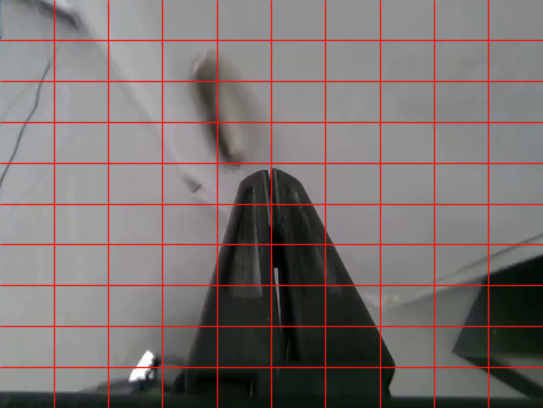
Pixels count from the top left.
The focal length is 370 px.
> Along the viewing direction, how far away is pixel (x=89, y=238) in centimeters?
104.1 centimetres
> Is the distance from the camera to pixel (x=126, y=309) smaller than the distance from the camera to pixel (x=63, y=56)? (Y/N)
Y
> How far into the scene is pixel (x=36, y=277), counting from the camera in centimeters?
103.2 centimetres
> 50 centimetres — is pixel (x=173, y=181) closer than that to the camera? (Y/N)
N
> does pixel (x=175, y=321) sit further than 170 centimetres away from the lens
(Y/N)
N
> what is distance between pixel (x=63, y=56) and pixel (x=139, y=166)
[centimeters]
55.2 centimetres
